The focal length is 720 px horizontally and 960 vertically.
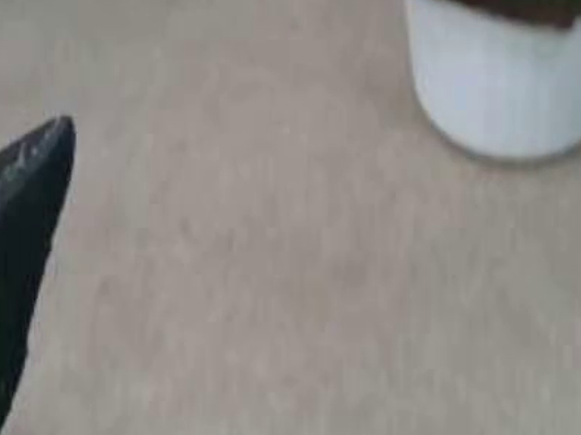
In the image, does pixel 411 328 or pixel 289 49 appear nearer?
pixel 411 328

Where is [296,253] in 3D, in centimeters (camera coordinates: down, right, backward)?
(2.3, 0.6, -63.5)

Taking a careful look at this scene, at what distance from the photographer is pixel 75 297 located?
0.645 metres

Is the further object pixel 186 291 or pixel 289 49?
pixel 289 49

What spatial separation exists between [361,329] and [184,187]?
0.221 m

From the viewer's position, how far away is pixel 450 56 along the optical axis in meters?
0.612

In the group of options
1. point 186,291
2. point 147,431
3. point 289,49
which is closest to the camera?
point 147,431

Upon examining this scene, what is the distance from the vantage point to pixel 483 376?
540 mm

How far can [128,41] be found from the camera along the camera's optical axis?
2.826 ft

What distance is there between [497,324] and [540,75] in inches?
6.22

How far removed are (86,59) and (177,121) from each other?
6.60 inches

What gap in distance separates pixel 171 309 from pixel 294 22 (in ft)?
1.096

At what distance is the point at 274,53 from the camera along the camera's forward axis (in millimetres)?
807

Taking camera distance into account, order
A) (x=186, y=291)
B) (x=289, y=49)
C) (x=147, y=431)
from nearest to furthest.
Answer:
1. (x=147, y=431)
2. (x=186, y=291)
3. (x=289, y=49)

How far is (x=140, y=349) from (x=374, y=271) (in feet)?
0.663

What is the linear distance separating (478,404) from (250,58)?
0.408 meters

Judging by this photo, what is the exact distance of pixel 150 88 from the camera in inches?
31.57

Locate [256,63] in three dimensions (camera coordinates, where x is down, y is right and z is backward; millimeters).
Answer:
(-131, -37, -801)

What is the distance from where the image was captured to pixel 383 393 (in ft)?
1.793

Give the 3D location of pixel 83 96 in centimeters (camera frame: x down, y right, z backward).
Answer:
(-10.5, -23.6, -81.3)

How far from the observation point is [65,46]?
87.7cm

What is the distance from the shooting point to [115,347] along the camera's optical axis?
607 millimetres
